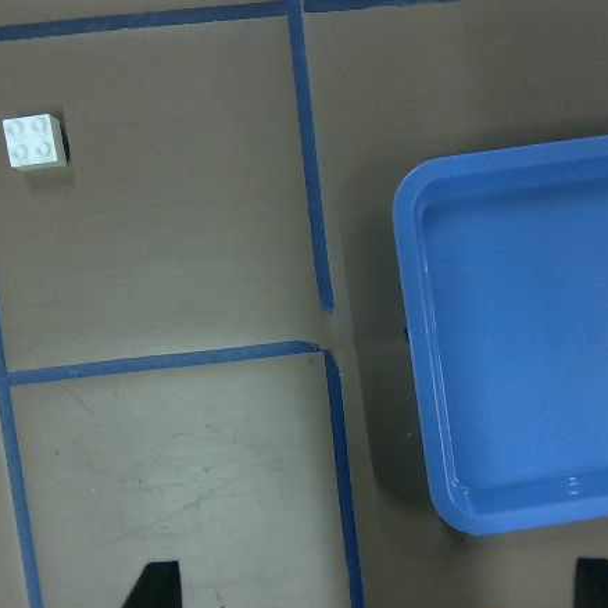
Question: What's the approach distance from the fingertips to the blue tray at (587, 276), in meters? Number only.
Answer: 0.331

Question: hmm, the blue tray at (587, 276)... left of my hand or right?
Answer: right

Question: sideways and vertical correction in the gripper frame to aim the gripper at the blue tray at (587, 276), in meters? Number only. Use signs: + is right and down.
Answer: [0.176, -0.065]

